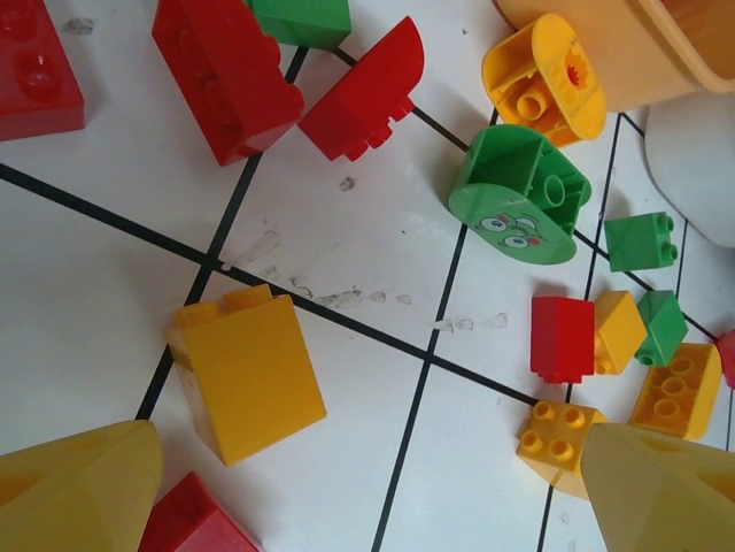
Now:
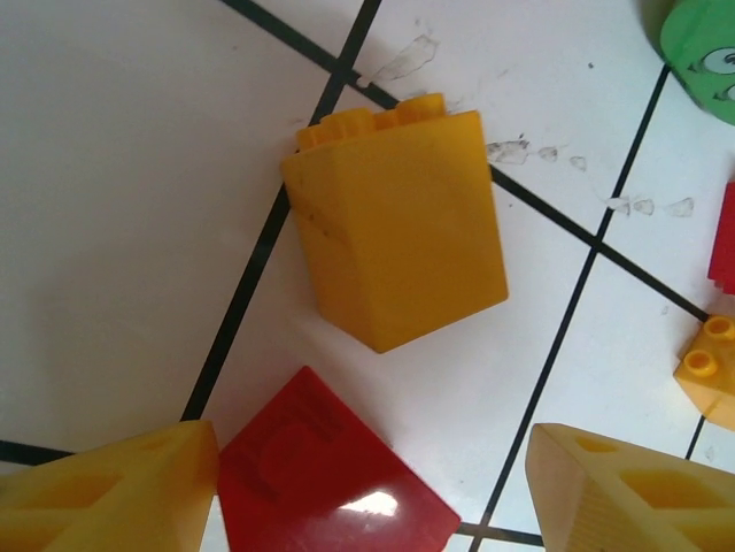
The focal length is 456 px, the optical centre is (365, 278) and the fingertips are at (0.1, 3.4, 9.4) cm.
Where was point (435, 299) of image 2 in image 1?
[266, 424]
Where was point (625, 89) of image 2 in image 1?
[434, 243]
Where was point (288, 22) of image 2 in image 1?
[168, 235]
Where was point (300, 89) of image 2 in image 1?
[178, 278]
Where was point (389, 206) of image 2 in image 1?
[228, 366]
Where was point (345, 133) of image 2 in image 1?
[199, 320]
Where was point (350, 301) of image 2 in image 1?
[208, 429]
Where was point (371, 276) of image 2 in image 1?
[216, 413]
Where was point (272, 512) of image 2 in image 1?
out of view
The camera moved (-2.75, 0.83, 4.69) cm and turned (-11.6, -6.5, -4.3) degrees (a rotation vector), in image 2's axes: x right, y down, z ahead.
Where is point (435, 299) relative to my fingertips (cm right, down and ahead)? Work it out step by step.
Match in image 1: (266, 424)
Lens distortion: small
Corrected for the turn = (266, 424) rotated by (11.6, 6.5, 4.3) degrees = (315, 320)
Disparity in x = 315 - 435 = -120 px
Pixels from centre = 315 - 365 = -50 px
Depth = (focal length * move right - pixels from centre * move ahead) / disparity = (456 * (-2.75) - (-50) * 4.69) / (-120) = (-1254 - (-234.5)) / (-120) = -1019.5 / (-120) = 8.5 cm
Right of the camera = (x - centre x) * depth / focal length = (435 - 365) * 8.5 / 456 = 1.3 cm
Down from the camera = (y - centre y) * depth / focal length = (299 - 278) * 8.5 / 456 = 0.4 cm
Offset = (right, down, depth) - fingertips = (1.3, 0.4, 8.5) - (0.1, 3.4, 9.4) = (1.2, -3.0, -0.9) cm
If I closed now, would that point be between the fingertips? no
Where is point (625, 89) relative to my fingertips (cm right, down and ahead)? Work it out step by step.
Match in image 1: (434, 243)
Lens distortion: small
Corrected for the turn = (434, 243) rotated by (11.6, 6.5, 4.3) degrees = (498, 153)
Disparity in x = 498 - 625 = -127 px
Pixels from centre = 498 - 365 = 133 px
Depth = (focal length * move right - pixels from centre * move ahead) / disparity = (456 * (-2.75) - 133 * 4.69) / (-127) = (-1254 - 623.77) / (-127) = -1877.77 / (-127) = 14.8 cm
Right of the camera ~ 8.6 cm
Down from the camera ~ -6.2 cm
Offset = (right, down, depth) - fingertips = (8.6, -6.2, 14.8) - (0.1, 3.4, 9.4) = (8.5, -9.6, 5.4) cm
If I closed now, would that point be between the fingertips? no
